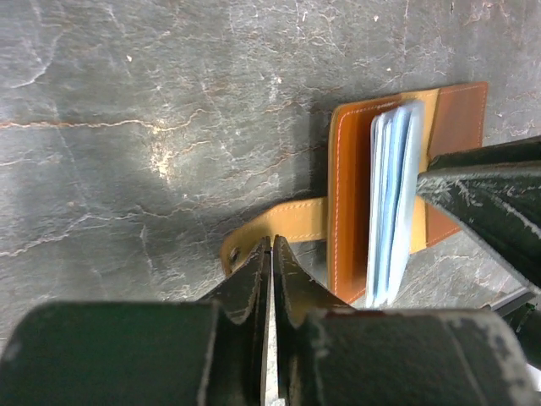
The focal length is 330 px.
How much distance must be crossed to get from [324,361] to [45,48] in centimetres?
10.8

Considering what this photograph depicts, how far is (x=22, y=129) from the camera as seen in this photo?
0.09 metres

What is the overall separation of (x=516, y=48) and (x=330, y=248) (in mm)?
220

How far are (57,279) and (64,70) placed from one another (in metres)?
0.07

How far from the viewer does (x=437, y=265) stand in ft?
0.85

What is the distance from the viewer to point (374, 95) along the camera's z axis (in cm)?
17.1

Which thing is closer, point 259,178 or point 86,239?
point 86,239

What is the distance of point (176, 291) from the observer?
0.442 feet

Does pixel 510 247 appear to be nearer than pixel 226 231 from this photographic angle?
No

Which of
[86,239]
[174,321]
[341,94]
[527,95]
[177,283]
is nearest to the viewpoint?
[174,321]

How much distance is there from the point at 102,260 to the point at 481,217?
17.8cm

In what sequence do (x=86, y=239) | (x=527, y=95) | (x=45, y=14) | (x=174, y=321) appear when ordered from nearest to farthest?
(x=174, y=321) < (x=45, y=14) < (x=86, y=239) < (x=527, y=95)

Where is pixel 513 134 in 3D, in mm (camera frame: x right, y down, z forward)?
(202, -59, 278)

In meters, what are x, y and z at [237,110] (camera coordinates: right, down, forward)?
(-0.015, -0.037, 0.130)

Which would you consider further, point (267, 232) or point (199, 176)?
point (267, 232)

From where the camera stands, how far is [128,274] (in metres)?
0.12

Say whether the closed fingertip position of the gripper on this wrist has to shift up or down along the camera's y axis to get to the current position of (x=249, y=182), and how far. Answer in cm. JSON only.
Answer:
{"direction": "up", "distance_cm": 2.9}

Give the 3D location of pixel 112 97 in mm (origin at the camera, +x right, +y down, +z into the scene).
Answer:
(-52, -34, 104)

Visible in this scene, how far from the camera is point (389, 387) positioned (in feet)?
0.10

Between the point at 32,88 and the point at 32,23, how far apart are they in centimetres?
1.7

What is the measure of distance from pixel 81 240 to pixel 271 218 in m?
0.07

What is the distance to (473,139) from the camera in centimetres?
22.9

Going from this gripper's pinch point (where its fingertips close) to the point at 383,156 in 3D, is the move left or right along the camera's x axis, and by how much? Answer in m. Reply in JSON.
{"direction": "right", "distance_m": 0.048}

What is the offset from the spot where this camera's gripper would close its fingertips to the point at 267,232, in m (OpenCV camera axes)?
(-0.002, -0.007, 0.000)

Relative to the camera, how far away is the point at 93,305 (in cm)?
3.4

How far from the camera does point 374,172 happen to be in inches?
5.67

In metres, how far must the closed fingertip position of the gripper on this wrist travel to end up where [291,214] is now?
0.02
